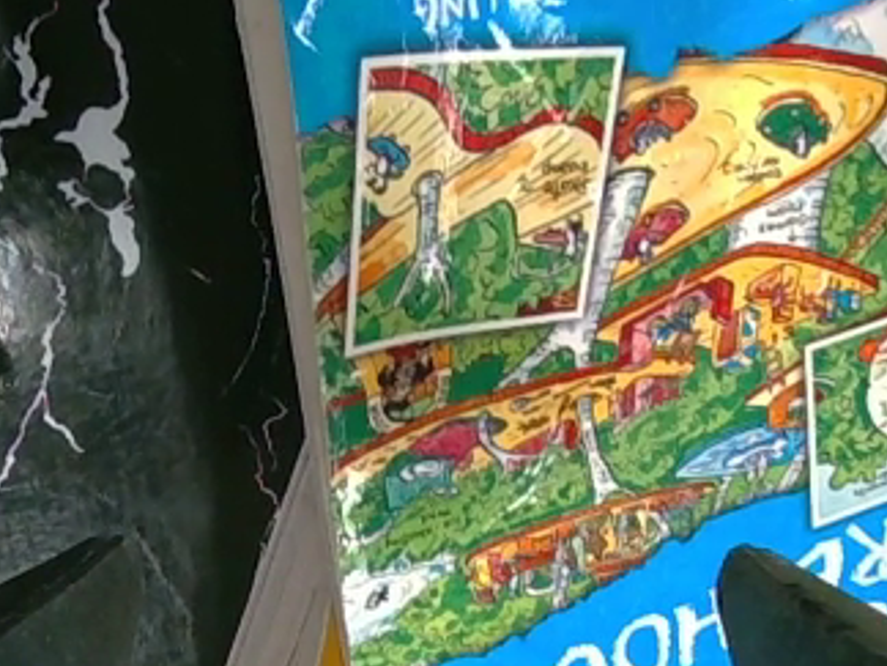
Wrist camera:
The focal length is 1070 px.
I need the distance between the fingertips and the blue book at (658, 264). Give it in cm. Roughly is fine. 6 centimetres.
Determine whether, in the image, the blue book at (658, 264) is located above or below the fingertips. Above.
